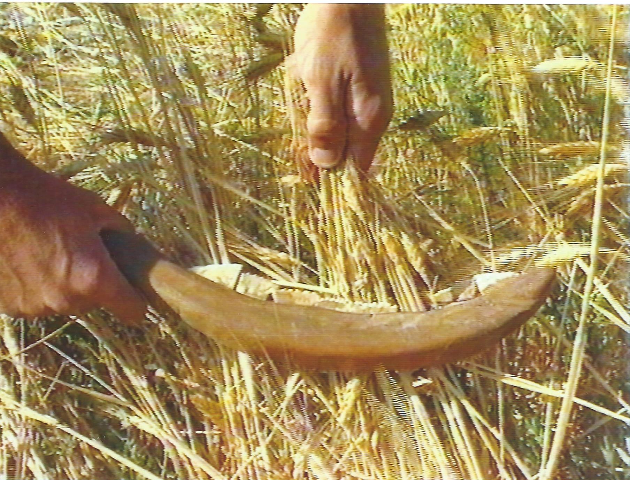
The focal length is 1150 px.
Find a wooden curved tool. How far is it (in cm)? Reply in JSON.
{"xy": [332, 325], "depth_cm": 76.4}
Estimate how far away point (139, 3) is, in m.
0.768
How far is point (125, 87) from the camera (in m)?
0.777
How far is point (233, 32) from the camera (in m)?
0.776
